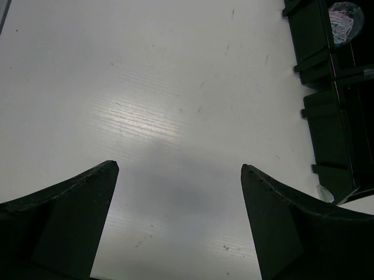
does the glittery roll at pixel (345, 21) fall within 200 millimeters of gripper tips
No.
